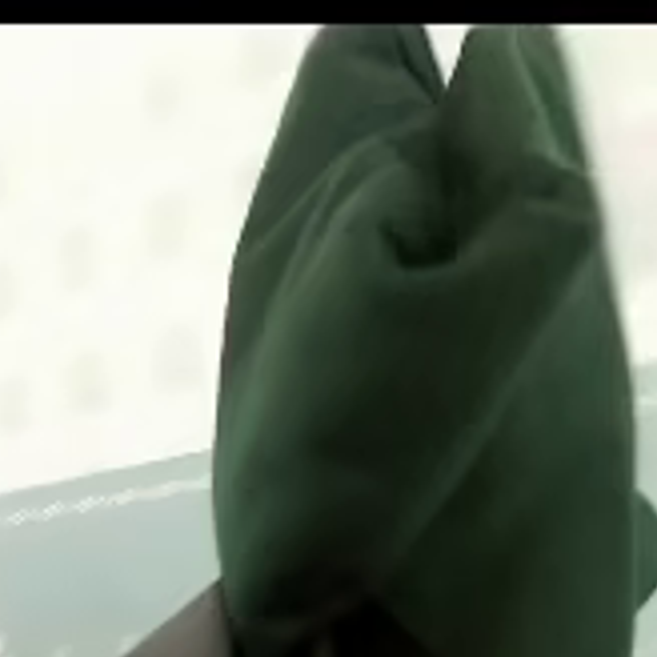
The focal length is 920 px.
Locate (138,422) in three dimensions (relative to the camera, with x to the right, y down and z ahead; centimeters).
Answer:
(-12.2, 6.0, 58.1)

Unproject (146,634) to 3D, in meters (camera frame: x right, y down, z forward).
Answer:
(-0.118, 0.199, 0.578)

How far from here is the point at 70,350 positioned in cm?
61.1

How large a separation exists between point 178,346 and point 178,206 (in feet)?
0.280

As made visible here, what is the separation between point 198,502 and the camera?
557mm

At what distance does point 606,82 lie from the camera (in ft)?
1.417

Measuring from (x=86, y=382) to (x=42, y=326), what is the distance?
0.057m

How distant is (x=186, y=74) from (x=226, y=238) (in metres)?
0.104

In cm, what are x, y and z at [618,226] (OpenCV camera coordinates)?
(13.1, -4.6, 43.1)

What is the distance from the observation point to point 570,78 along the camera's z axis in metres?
0.440

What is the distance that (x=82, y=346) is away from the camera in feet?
1.988

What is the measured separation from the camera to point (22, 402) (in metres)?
0.634

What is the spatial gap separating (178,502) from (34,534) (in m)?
0.137

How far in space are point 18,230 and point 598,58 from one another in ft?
1.306

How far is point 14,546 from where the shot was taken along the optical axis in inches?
25.18

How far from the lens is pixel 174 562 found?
0.566m

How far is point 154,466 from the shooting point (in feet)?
1.887

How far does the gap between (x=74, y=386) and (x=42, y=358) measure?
1.41 inches
